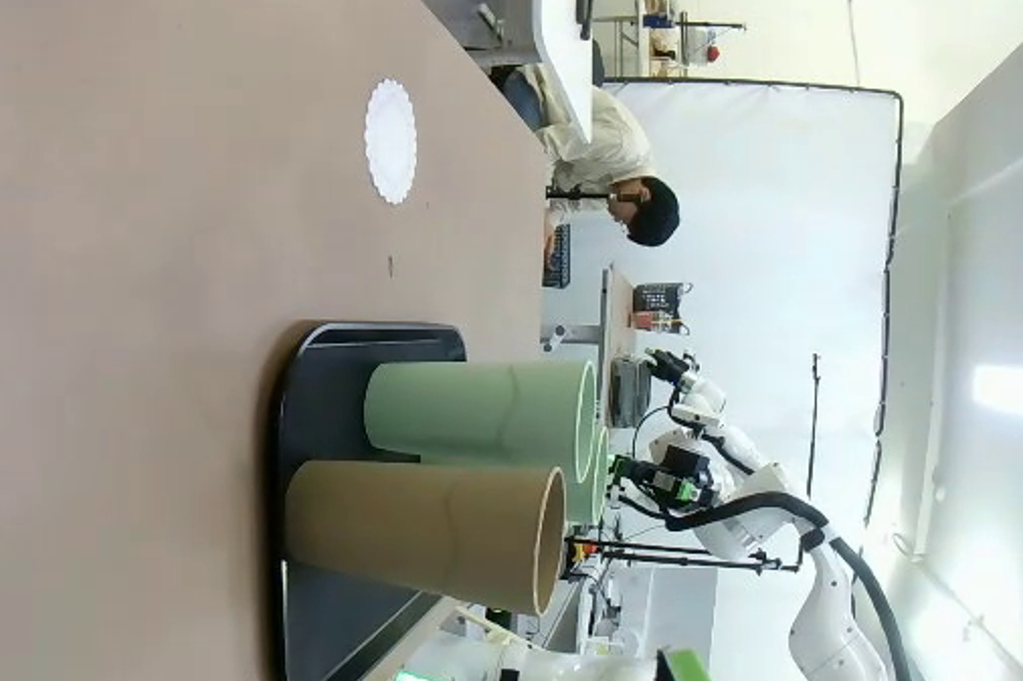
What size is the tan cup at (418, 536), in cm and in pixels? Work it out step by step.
Real span ≈ 16.8 cm
Edges: (285, 532), (561, 541)
Span in the image = sqrt((561 - 285)^2 + (541 - 532)^2) = 276 px
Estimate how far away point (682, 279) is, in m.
3.399
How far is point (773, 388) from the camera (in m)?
3.449
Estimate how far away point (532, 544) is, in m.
0.372
